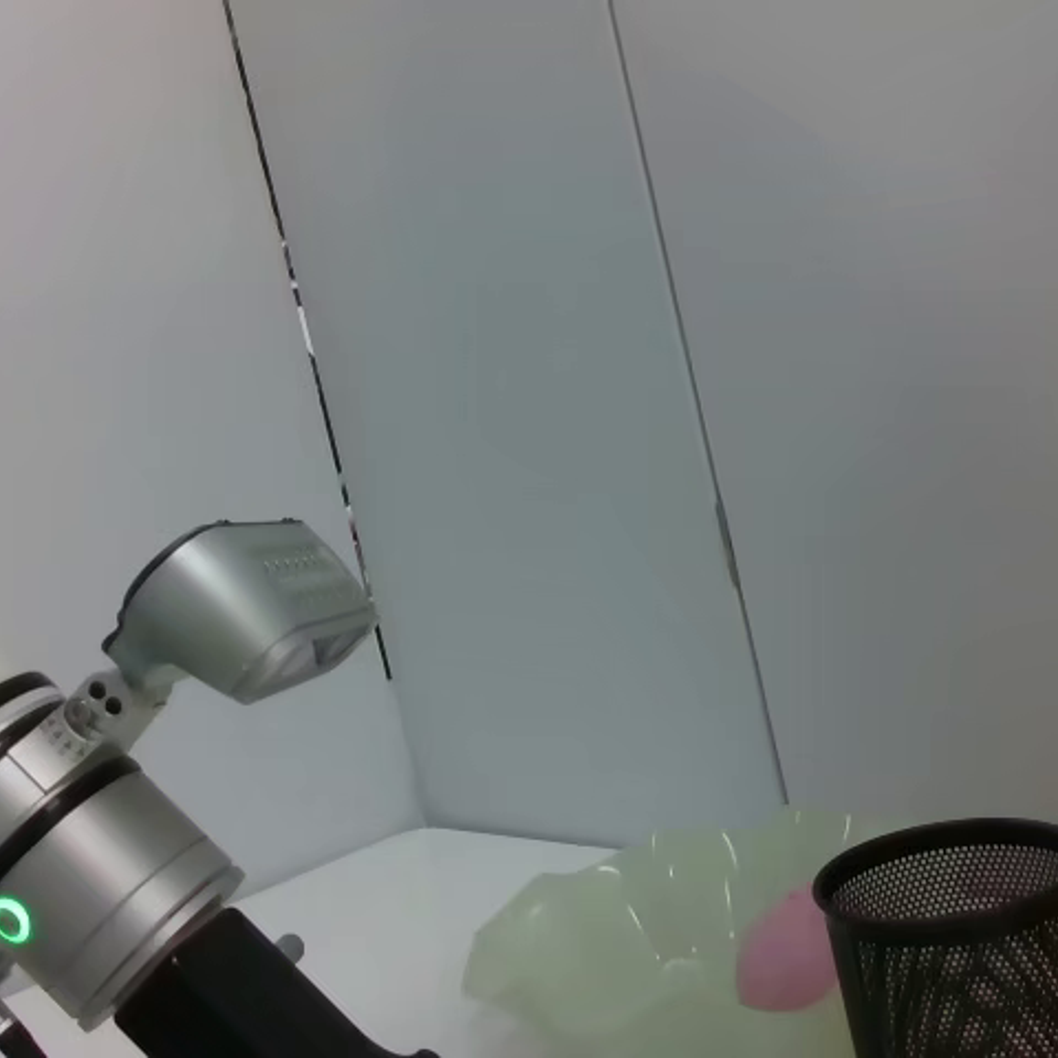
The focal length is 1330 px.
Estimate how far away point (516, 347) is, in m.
0.831
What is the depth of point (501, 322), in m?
0.837
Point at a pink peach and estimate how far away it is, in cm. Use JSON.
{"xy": [776, 959], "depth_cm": 53.4}
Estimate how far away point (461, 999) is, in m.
0.673
